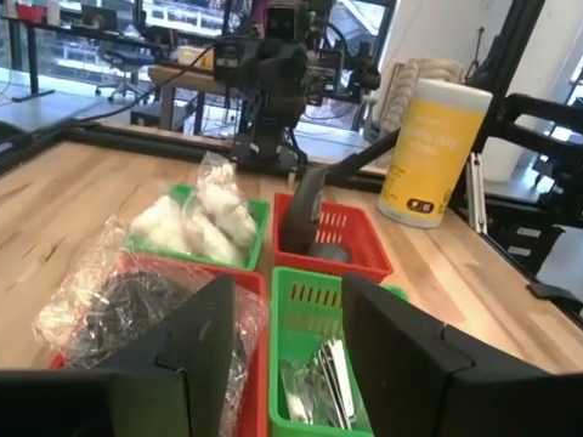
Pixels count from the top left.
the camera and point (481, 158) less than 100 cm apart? Yes
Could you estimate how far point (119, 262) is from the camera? About 24.2 cm
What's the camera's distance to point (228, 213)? About 35.2 cm
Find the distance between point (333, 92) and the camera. About 53.3 cm
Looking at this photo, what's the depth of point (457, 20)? About 391.8 cm
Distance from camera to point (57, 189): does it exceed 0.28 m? Yes
